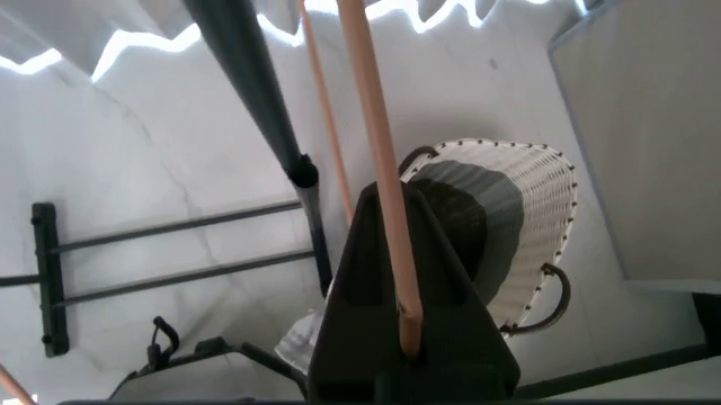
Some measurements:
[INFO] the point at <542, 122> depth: 46.3in
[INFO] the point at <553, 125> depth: 46.4in
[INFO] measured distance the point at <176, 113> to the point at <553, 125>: 46.7in
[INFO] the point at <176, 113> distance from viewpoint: 42.2in
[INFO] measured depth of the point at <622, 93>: 39.8in
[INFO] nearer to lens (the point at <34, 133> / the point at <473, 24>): the point at <34, 133>
